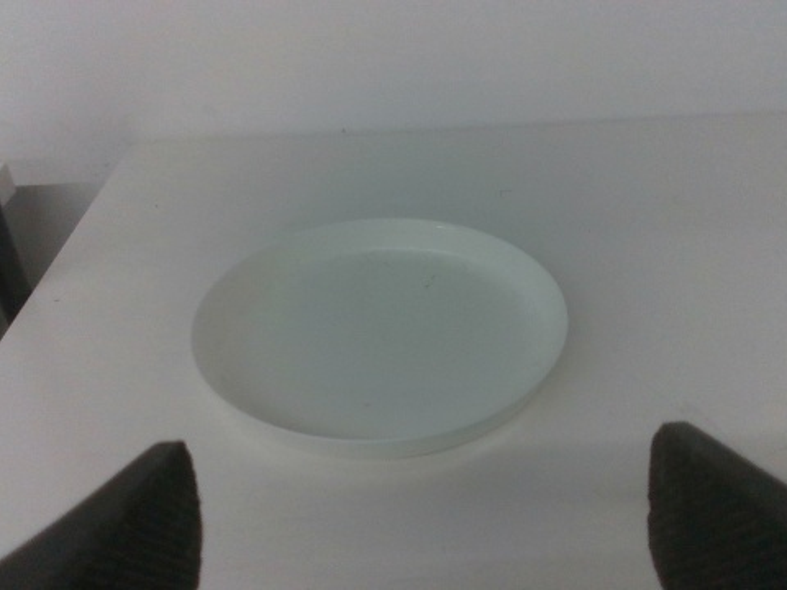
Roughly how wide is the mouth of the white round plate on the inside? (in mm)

178 mm

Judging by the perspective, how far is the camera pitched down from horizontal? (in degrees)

33°

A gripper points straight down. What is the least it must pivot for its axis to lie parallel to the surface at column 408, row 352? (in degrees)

90°

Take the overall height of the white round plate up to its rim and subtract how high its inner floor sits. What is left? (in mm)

16 mm

